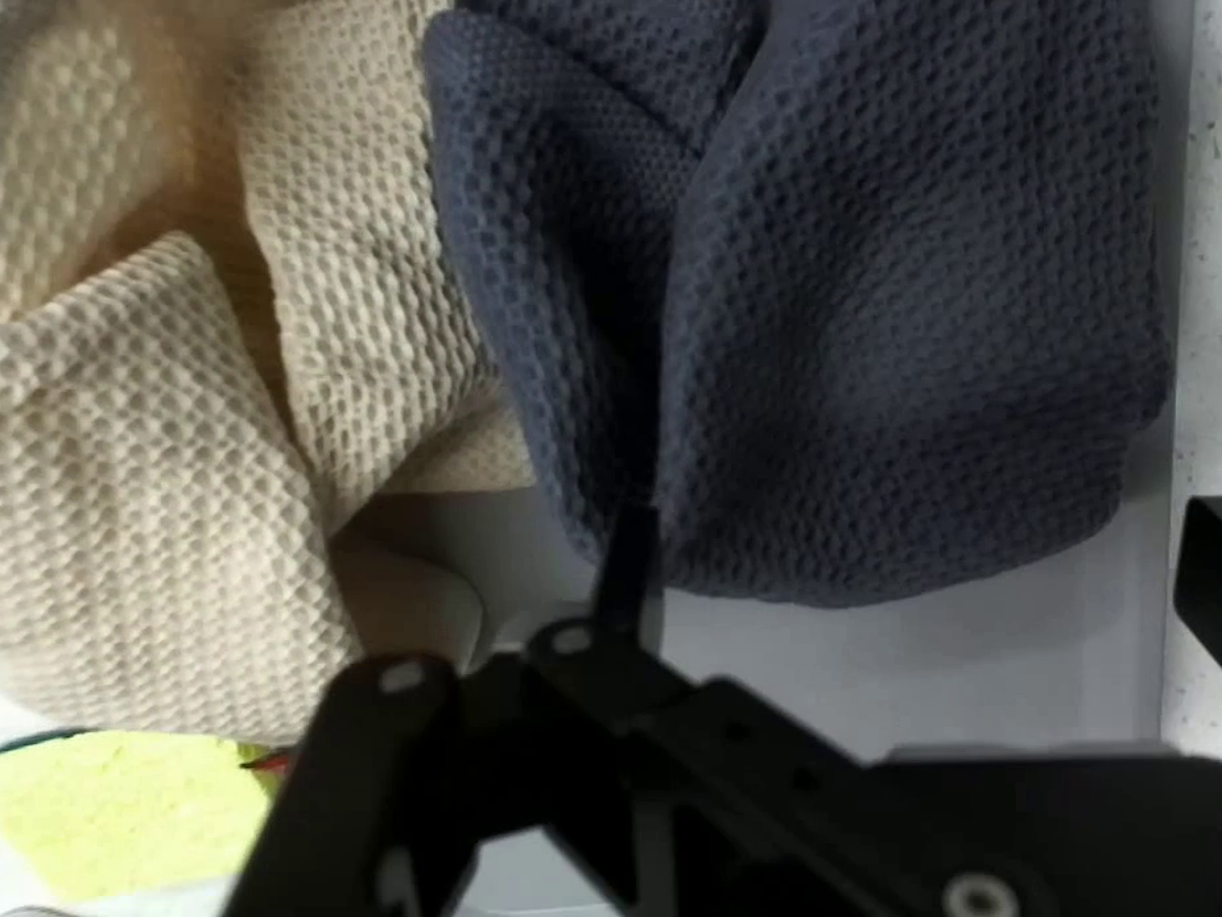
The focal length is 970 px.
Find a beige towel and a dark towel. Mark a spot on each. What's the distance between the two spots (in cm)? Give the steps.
Beige towel: at (206, 371), depth ~ 20.6 cm
Dark towel: at (821, 318), depth ~ 21.0 cm
Gap in the image plane ~ 13.2 cm
Depth gap = 21.0 - 20.6 = 0.4 cm
Distance = sqrt(gap in the image plane**2 + depth gap**2) = sqrt(13.2**2 + 0.4**2) = 13.2 cm
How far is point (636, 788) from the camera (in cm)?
9.6
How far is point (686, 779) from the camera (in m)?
0.09
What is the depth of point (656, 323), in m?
0.21
